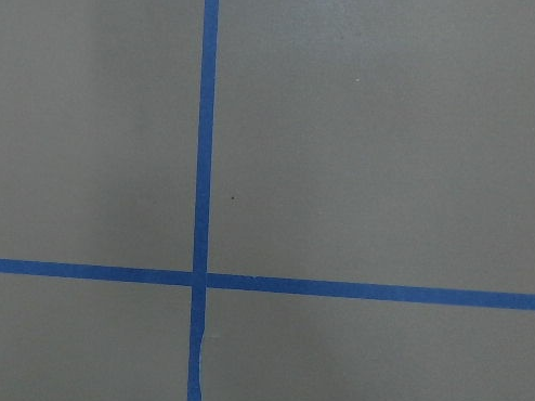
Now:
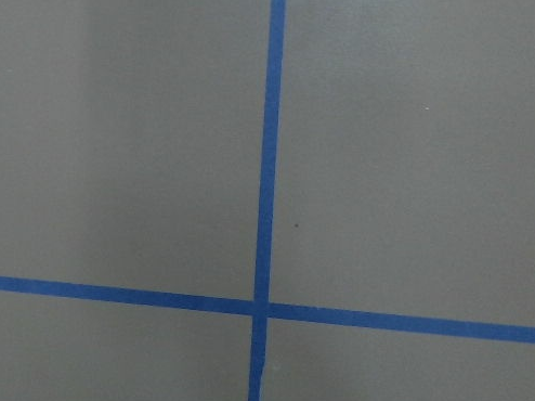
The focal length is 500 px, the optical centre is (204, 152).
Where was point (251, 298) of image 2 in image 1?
[190, 269]
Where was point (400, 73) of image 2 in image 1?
[331, 46]
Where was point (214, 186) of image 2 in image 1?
[154, 162]
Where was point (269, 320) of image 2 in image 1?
[207, 290]
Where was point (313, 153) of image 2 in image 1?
[248, 127]
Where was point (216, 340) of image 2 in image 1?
[158, 311]
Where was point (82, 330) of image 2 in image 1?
[31, 304]
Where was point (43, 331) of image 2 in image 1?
out of view
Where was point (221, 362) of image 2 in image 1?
[163, 332]
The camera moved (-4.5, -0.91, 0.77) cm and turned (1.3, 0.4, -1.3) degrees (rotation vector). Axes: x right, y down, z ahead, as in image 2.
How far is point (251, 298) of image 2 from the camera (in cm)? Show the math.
Match in image 1: (190, 269)
Lens distortion: small
With the camera's turn undone = (190, 269) rotated by (-1.3, -0.4, 1.3) degrees = (184, 281)
Parallax in x = 184 - 251 = -67 px
Pixels from centre = 184 - 204 = -20 px
Depth = (focal length * move right - pixels from centre * move ahead) / parallax = (500 * (-4.5) - (-20) * 0.77) / (-67) = (-2250 - (-15.4)) / (-67) = -2234.6 / (-67) = 33.4 cm
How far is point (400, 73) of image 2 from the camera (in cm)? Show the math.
Match in image 1: (331, 46)
Lens distortion: small
With the camera's turn undone = (331, 46) rotated by (-1.3, -0.4, 1.3) degrees = (329, 61)
Parallax in x = 329 - 400 = -71 px
Pixels from centre = 329 - 204 = 125 px
Depth = (focal length * move right - pixels from centre * move ahead) / parallax = (500 * (-4.5) - 125 * 0.77) / (-71) = (-2250 - 96.25) / (-71) = -2346.25 / (-71) = 33.0 cm
